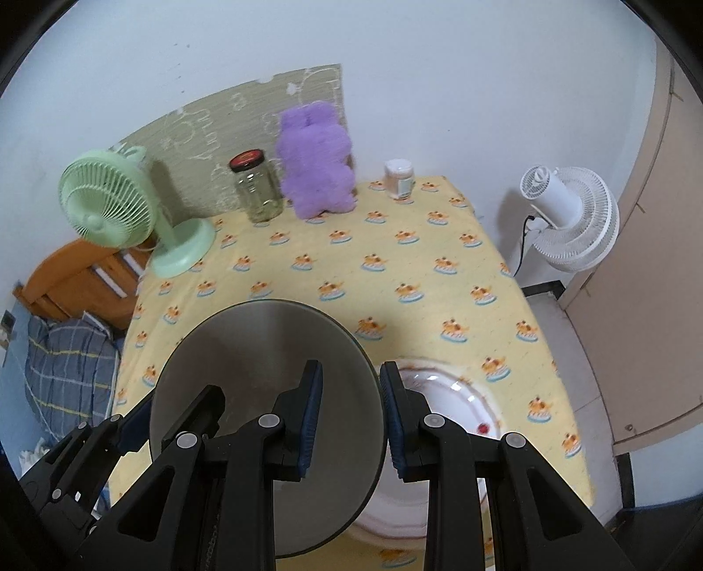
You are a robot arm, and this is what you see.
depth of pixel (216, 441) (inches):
2.8
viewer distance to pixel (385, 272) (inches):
16.3
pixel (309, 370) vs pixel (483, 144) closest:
pixel (309, 370)
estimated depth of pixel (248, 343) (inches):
5.7
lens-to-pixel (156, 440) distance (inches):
4.1
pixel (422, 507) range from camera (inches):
8.1
